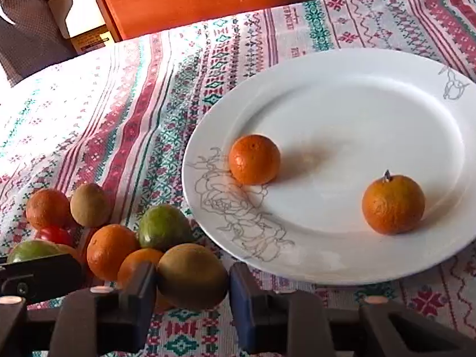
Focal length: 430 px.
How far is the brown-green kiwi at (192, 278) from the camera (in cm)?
14.8
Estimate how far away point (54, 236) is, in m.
0.26
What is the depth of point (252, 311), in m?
0.10
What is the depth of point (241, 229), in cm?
21.8
